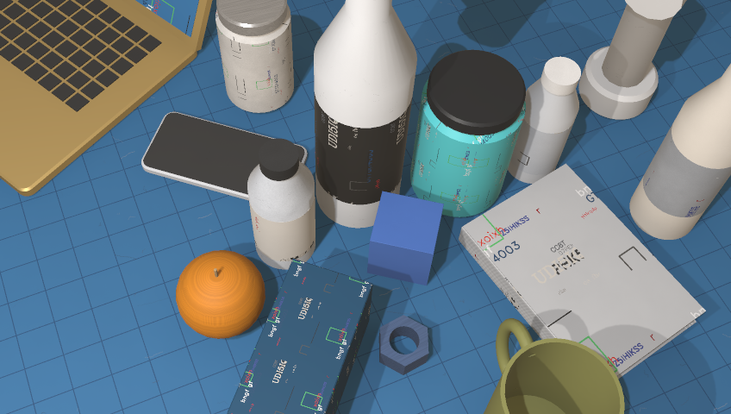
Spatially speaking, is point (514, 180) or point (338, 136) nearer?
point (338, 136)

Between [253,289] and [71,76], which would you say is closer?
[253,289]

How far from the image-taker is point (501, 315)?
0.75 m

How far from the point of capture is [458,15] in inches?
36.48

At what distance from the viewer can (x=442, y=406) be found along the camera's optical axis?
0.71 meters

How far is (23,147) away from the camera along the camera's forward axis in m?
0.81

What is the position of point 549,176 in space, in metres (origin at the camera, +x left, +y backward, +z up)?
(-0.166, -0.798, 0.028)

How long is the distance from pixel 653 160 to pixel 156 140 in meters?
0.44

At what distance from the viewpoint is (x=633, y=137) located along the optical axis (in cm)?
85.3

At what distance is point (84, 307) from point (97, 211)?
0.305 feet

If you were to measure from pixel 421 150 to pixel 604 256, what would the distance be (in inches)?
7.15

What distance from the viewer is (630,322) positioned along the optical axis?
28.62 inches

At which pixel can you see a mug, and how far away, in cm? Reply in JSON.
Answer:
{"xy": [552, 377], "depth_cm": 67.1}

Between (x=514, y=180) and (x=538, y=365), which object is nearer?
(x=538, y=365)

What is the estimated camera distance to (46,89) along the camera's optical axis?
33.10 inches

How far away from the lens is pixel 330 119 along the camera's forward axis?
667 mm

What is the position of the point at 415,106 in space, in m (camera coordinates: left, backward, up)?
(-0.048, -0.862, 0.098)

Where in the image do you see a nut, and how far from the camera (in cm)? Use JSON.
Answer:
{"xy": [409, 331], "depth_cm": 72.7}

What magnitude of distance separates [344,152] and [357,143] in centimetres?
1.8
